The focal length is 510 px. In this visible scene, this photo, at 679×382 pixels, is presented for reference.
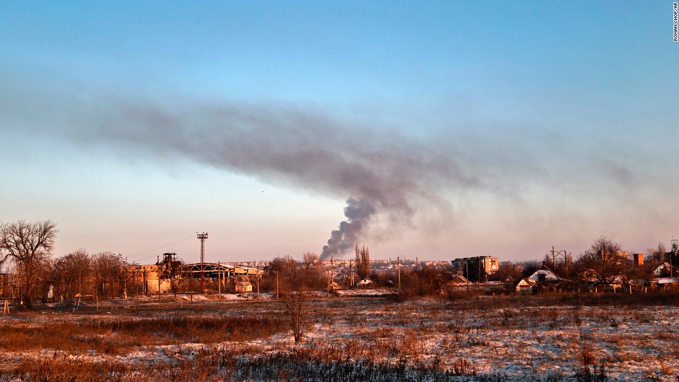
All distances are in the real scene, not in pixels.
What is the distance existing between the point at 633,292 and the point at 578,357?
128ft

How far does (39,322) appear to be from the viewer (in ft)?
101

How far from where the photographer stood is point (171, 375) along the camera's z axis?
12.2 m

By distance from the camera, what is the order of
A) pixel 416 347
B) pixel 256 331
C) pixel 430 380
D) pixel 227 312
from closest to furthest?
1. pixel 430 380
2. pixel 416 347
3. pixel 256 331
4. pixel 227 312

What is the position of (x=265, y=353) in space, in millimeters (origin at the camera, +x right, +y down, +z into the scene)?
(-2417, 5275, 16625)

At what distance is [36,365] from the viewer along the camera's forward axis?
1331 cm

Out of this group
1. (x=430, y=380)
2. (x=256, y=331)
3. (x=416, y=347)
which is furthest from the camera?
(x=256, y=331)

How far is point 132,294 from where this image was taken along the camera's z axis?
239 ft

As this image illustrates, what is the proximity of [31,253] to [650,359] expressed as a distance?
51.1 metres

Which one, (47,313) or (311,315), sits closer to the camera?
(311,315)

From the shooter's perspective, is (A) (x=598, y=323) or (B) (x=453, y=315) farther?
(B) (x=453, y=315)

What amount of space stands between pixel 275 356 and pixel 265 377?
301 centimetres

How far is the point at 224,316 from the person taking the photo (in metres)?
32.1

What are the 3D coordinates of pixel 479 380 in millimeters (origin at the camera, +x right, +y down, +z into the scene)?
(3260, 4418, 11930)

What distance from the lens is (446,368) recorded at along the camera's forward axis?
1365 cm

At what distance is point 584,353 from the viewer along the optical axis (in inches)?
573

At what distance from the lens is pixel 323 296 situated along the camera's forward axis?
6106cm

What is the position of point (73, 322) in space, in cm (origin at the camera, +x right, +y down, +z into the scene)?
(-1532, 758, 2950)

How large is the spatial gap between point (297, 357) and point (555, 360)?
7.45 metres

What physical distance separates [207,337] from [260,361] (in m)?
7.29

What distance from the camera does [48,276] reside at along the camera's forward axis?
61.9m

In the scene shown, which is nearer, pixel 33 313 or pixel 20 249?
pixel 33 313

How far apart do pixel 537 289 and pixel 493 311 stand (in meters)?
29.5
